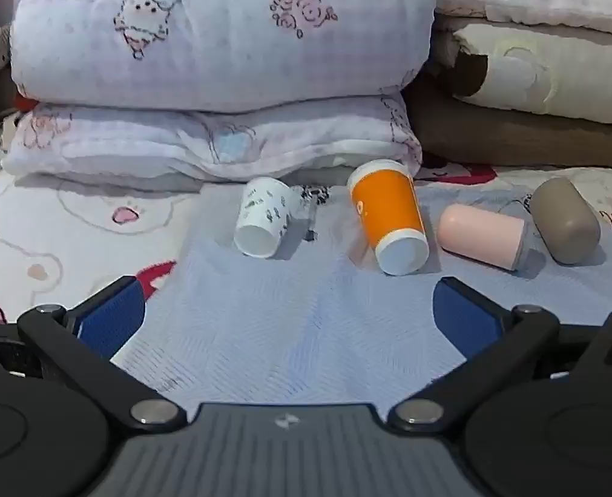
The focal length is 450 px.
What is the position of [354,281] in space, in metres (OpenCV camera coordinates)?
(0.054, 0.038, 0.505)

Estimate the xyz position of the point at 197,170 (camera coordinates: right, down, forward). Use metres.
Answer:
(-0.159, -0.112, 0.640)

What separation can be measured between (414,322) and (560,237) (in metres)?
0.22

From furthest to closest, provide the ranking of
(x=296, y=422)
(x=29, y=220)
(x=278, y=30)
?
(x=29, y=220), (x=278, y=30), (x=296, y=422)

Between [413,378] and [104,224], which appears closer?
[413,378]

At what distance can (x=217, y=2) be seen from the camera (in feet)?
1.68

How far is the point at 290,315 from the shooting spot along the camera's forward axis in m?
0.47

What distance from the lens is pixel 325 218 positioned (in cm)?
60.5

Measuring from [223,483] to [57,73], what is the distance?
2.112 ft

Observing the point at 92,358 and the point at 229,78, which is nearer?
the point at 92,358

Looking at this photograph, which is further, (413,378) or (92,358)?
(413,378)

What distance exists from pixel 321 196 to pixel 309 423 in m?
0.57

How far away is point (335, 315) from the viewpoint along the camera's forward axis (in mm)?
464

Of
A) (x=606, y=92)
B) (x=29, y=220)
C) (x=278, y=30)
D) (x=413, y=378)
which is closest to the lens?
(x=413, y=378)

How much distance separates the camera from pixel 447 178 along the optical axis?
0.72m

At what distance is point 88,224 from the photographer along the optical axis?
592mm

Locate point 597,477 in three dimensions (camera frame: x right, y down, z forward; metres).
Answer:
(0.039, 0.033, 0.046)

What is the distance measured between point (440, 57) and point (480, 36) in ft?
0.28

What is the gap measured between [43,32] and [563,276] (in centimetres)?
76.9

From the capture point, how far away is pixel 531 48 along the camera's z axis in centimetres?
63.2

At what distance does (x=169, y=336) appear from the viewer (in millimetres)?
438

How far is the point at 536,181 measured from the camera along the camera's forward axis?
71.5 cm

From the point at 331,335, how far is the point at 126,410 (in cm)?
38.7
